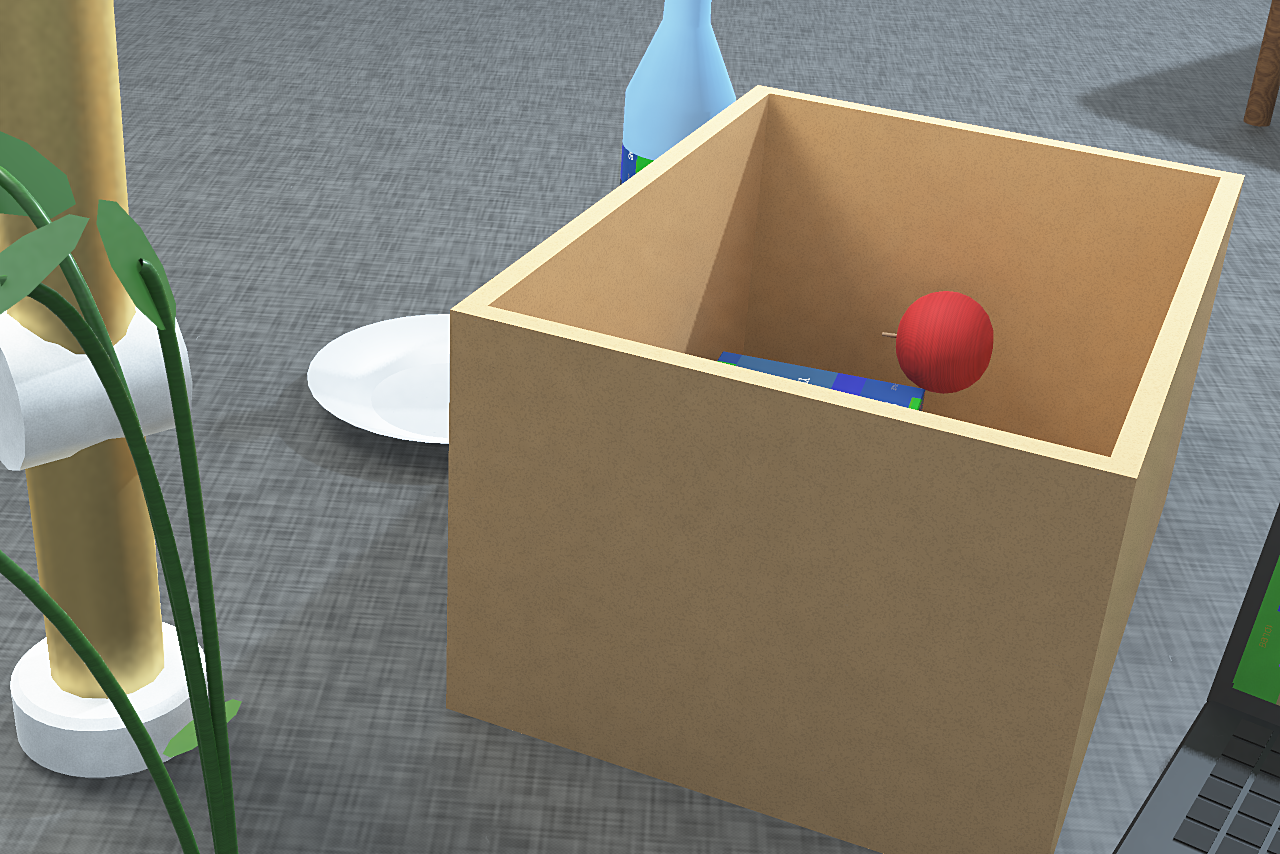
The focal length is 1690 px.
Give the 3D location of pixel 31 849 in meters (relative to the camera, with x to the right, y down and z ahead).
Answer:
(-0.268, 0.186, 0.746)

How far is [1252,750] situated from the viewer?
0.841 m

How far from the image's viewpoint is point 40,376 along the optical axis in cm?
69.2

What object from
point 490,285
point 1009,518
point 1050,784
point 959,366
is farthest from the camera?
point 959,366

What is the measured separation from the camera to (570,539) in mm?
774

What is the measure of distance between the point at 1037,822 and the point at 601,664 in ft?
0.688

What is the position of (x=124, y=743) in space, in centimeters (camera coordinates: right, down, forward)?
(-23.7, 14.6, 77.9)

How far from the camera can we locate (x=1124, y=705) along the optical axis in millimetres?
889

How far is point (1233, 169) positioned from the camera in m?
1.679

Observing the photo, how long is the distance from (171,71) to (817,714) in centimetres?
123.6

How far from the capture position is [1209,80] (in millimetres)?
1958

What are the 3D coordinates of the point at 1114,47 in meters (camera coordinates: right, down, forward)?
(0.578, -0.462, 2.061)

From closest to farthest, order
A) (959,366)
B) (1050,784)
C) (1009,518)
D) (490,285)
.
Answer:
(1009,518), (1050,784), (490,285), (959,366)

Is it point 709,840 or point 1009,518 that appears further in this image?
point 709,840

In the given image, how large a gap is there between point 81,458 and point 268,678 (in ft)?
0.612

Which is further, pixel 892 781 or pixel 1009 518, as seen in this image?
pixel 892 781

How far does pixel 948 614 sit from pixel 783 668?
3.36 inches

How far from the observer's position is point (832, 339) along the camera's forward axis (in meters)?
1.116

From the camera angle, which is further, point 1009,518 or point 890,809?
point 890,809

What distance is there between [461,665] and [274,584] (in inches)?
6.19

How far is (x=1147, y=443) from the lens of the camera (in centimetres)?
67.7

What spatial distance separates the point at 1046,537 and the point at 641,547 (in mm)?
182

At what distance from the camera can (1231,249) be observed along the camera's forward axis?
4.870 feet
